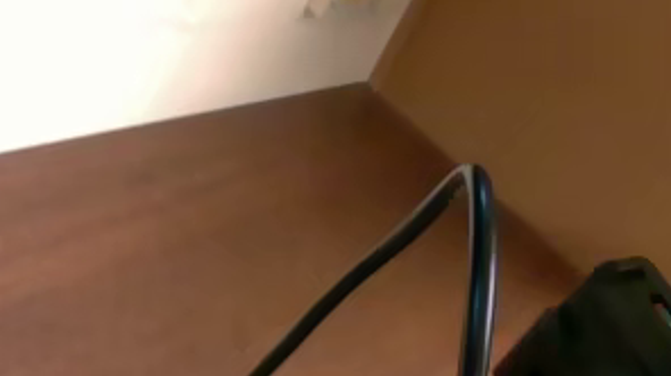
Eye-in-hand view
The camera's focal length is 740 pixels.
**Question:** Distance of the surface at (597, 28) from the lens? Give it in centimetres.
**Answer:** Around 93.1 centimetres

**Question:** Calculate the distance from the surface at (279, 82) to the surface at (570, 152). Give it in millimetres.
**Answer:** Around 402 millimetres

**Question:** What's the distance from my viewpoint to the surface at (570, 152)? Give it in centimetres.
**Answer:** Around 98.9 centimetres

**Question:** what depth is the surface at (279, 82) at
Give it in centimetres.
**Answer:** Around 99.3 centimetres

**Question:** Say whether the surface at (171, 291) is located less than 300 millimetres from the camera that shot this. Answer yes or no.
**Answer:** No

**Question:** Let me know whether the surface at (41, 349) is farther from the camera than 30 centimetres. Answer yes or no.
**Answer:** Yes

